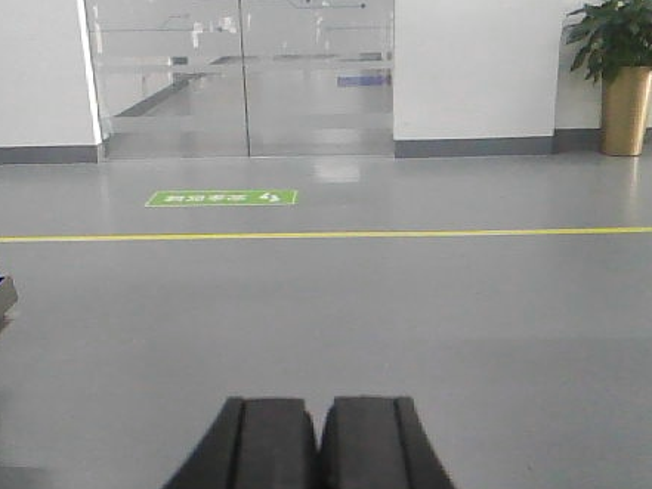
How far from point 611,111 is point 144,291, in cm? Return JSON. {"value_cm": 290.5}
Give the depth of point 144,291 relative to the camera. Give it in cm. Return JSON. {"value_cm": 247.4}
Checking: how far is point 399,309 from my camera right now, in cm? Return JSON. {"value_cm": 231.8}
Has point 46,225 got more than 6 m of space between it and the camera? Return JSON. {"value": false}
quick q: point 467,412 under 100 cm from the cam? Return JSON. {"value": false}
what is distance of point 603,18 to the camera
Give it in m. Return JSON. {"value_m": 3.907}
